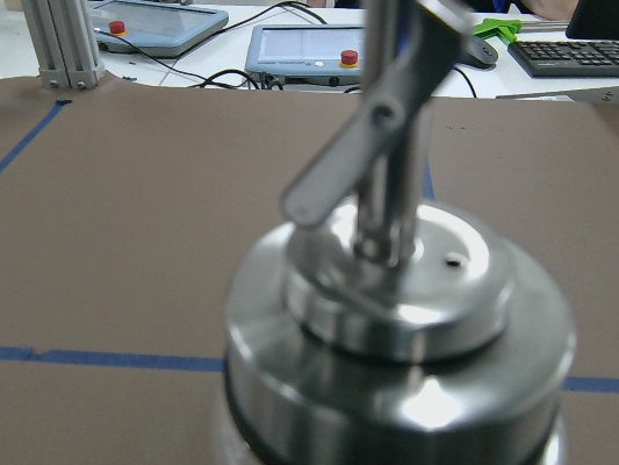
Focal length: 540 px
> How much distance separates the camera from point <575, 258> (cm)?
41.4 cm.
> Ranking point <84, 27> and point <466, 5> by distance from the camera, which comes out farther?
Point <466, 5>.
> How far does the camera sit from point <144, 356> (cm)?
33.8 cm.
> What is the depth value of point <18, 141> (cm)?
54.4 cm.
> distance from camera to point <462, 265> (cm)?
17.3 cm.
